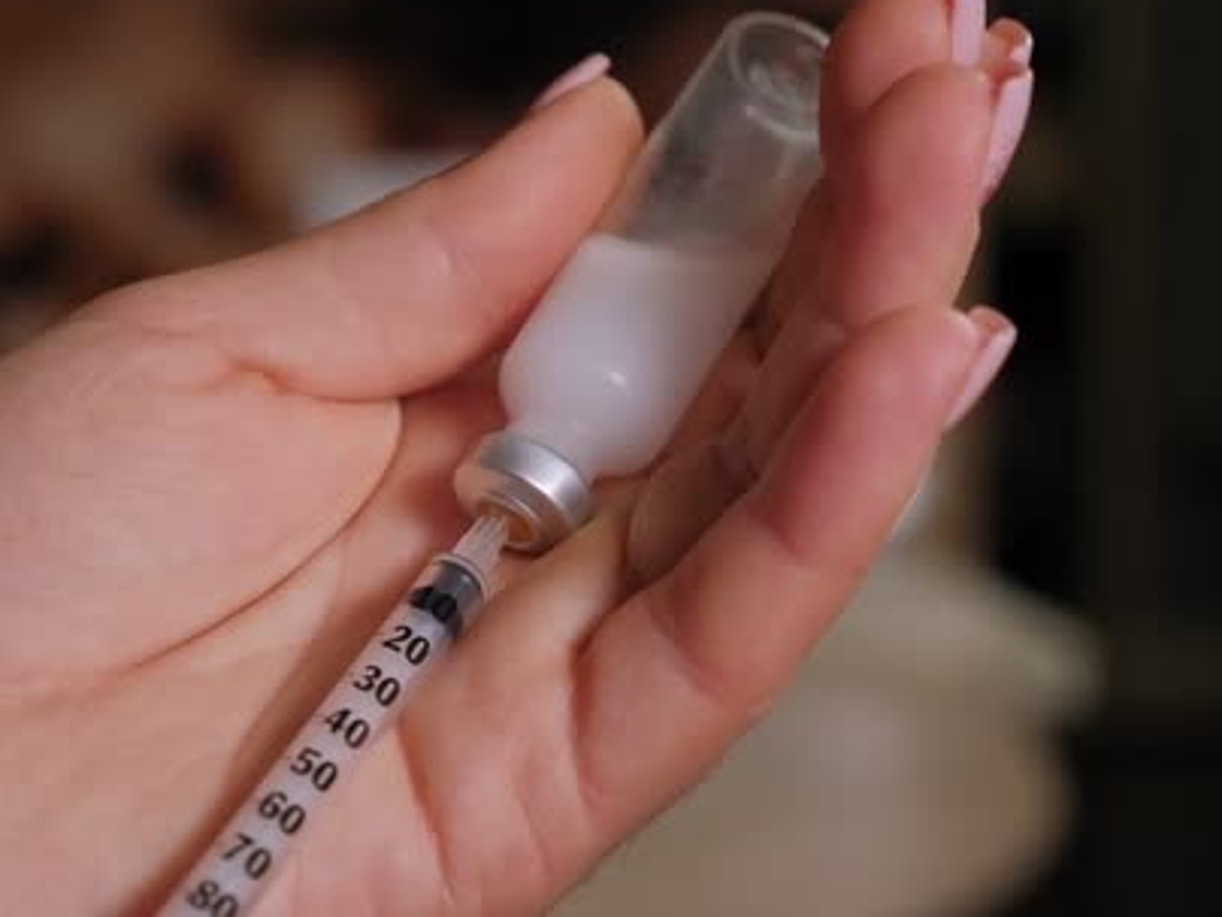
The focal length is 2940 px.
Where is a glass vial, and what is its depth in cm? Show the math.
Pixel: (657, 279)
Endpoints: (512, 540), (809, 25)
Apparent span = √((809 − 512)² + (540 − 25)²) = 595 px
Real span ≈ 5.5 cm
Distance = focal length × real span / apparent span = 2940 × 5.5 / 595 = 27.2 cm
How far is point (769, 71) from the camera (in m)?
0.277
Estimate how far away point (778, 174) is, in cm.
27.3
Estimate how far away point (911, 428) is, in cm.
23.2
